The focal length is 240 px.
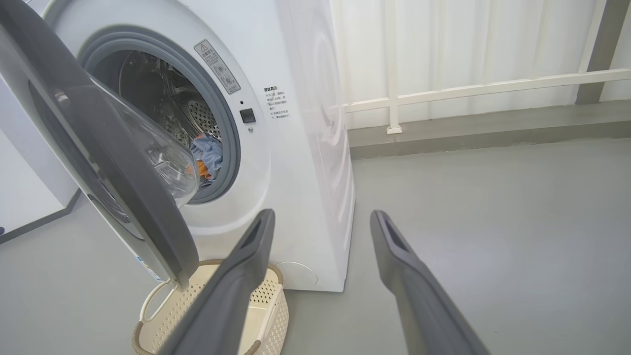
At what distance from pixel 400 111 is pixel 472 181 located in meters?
0.590

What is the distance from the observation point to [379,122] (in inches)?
51.45

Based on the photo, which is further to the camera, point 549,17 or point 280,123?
point 549,17

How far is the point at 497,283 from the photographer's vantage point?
546 mm

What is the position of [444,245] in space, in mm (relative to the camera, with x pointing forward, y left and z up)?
(668, -367, -137)

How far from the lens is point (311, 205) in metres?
0.450

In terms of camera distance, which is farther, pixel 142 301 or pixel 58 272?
pixel 58 272

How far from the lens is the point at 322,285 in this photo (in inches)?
23.00

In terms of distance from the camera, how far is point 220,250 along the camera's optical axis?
0.586 metres

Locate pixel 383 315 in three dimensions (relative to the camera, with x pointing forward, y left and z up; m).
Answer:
(0.541, -0.160, -0.269)

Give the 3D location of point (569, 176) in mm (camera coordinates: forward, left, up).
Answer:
(789, -882, 68)

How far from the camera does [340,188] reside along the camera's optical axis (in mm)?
622

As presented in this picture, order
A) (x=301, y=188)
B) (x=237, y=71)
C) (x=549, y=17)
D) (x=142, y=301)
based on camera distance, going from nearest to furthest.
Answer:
(x=237, y=71) → (x=301, y=188) → (x=142, y=301) → (x=549, y=17)

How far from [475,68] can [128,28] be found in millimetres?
1296

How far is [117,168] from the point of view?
0.679 feet

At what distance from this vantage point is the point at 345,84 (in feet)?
4.052

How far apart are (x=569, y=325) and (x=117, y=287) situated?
1213 mm

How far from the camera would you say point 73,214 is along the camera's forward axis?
1379 millimetres

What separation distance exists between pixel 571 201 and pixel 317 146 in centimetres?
82.6

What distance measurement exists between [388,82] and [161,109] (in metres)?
0.973

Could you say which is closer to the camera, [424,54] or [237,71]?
[237,71]

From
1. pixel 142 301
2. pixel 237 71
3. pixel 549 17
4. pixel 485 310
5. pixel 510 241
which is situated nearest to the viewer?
pixel 237 71

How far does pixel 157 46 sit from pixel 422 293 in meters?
0.472
